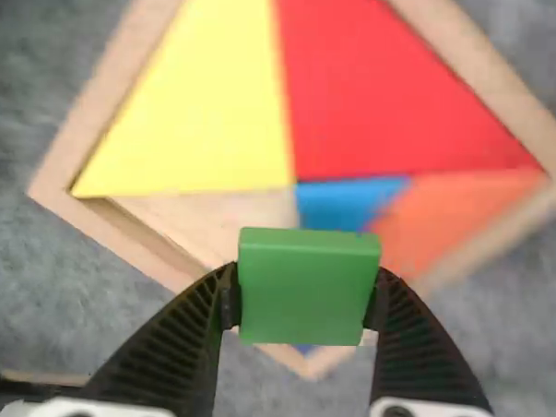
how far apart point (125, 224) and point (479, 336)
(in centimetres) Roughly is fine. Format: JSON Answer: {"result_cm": 14}
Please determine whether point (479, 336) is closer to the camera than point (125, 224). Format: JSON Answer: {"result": false}
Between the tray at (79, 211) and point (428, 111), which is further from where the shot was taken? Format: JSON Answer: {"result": "tray at (79, 211)"}
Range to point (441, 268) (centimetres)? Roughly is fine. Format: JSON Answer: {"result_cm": 14}
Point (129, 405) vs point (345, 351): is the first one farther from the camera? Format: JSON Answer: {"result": false}
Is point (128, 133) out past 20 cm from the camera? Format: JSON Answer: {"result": false}
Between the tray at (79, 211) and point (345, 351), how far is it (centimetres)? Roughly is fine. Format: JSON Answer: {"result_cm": 11}
